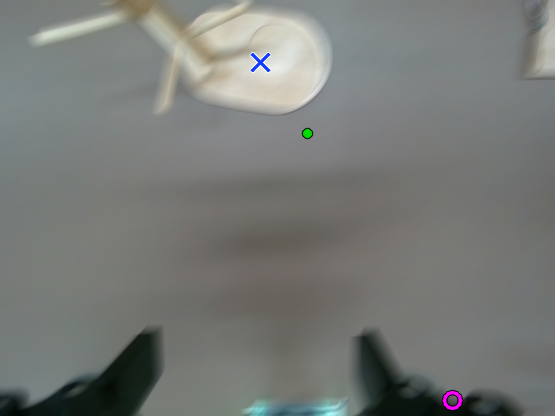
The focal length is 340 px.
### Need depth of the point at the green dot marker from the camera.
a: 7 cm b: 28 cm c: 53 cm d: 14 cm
c: 53 cm

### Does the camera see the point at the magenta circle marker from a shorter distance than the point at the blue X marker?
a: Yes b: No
b: No

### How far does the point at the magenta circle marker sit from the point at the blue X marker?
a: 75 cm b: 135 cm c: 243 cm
a: 75 cm

